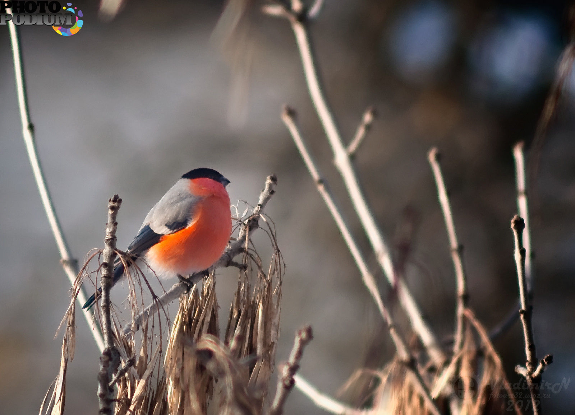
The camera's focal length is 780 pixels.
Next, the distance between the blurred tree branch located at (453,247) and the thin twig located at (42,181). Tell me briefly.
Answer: About 0.353m, straight-line.
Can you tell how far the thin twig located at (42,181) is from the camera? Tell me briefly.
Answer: The camera is 0.661m from the thin twig located at (42,181).
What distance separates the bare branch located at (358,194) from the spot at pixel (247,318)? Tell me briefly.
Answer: I'd say 0.132m.
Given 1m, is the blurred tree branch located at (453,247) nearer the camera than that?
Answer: yep
